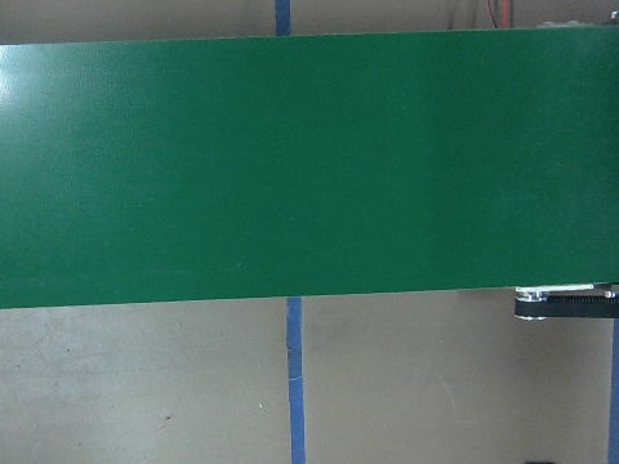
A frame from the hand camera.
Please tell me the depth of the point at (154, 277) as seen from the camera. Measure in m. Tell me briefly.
The depth of the point at (154, 277) is 0.346 m.
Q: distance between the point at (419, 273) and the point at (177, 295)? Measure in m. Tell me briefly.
Going straight from the point at (419, 273) to the point at (177, 295) covers 0.143 m.
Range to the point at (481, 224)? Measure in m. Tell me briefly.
From the lens, the point at (481, 224) is about 0.353 m away.
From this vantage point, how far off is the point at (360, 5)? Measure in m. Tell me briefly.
The z-distance from the camera to the point at (360, 5) is 0.410 m.
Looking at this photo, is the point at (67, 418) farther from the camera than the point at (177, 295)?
Yep
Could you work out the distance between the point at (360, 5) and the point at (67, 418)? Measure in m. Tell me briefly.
Going straight from the point at (360, 5) to the point at (67, 418) covers 0.353 m.
